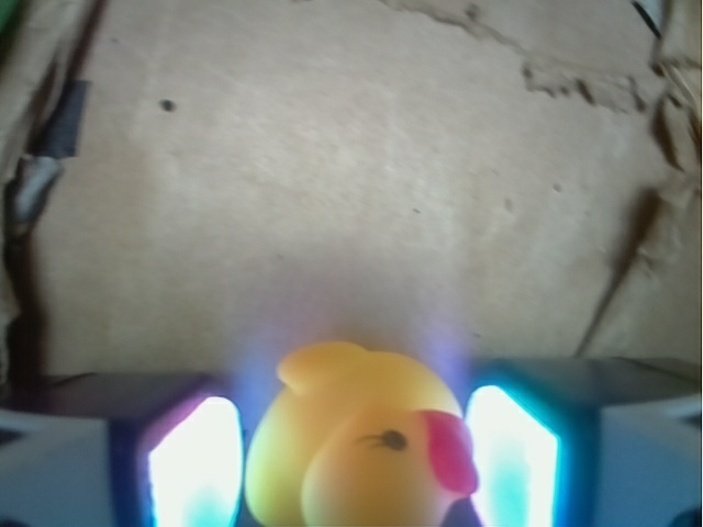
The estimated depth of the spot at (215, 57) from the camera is 0.054 m.
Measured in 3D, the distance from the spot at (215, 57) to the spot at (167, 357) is 0.047 m.
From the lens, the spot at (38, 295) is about 0.054 m away.
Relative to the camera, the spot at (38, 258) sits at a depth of 0.054 m.
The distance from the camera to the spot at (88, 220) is 0.054 m.
